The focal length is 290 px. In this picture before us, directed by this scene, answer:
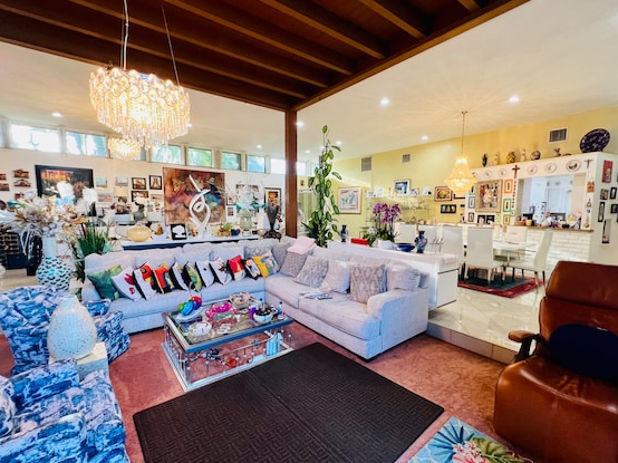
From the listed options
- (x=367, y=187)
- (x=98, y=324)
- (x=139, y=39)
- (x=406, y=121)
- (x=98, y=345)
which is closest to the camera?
(x=98, y=345)

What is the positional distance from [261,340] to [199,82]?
3.28 metres

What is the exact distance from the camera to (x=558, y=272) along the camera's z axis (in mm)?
1870

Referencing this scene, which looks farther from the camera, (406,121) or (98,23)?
(406,121)

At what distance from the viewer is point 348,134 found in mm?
6803

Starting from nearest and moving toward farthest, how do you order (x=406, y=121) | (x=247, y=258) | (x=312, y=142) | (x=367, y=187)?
(x=247, y=258) < (x=406, y=121) < (x=312, y=142) < (x=367, y=187)

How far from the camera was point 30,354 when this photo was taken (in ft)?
7.46

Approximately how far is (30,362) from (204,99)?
413 cm

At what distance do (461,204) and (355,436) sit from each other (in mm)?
6477

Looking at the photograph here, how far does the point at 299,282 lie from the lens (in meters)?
3.69

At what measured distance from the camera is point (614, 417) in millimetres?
1256

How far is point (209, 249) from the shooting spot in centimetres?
393

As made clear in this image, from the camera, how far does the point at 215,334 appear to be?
2.44 meters

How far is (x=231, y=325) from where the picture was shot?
8.59 ft

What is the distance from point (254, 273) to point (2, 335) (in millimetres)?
2646

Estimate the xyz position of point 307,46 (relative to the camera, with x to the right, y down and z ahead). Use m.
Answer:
(0.00, -1.97, 3.13)

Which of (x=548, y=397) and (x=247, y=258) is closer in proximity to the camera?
(x=548, y=397)

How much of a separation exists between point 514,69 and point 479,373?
3.57 metres

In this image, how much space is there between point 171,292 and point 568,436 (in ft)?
11.7

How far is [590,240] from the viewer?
4.70 metres

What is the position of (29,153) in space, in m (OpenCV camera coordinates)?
(-5.86, -1.63, 6.55)

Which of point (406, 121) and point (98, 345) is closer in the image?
point (98, 345)

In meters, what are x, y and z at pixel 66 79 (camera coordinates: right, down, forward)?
(-3.35, -2.10, 4.32)
